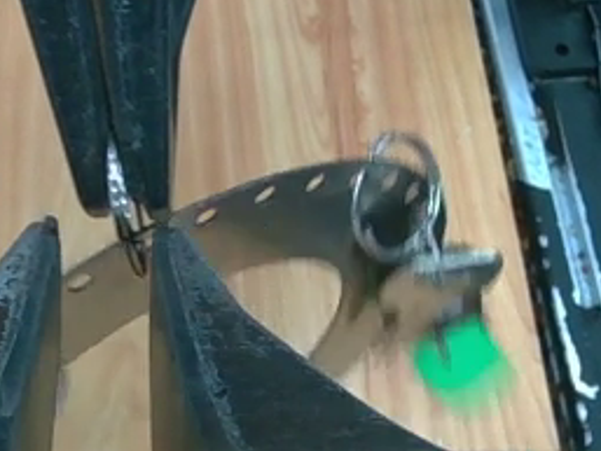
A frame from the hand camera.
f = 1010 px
- camera depth of the surface at <316, 407> (centimetres): 8.7
- the surface at <316, 407>–the surface at <197, 115> distance (centimetres): 39.1
- the surface at <524, 276> to the surface at <15, 190> dist (centimetres): 22.4
- the surface at <15, 190> distance from lens (centimetres): 45.2
- direct distance the surface at <480, 153>–the surface at <597, 43> (centimetres): 7.4
- the surface at <480, 153> z distance from camera (centimetres): 46.6
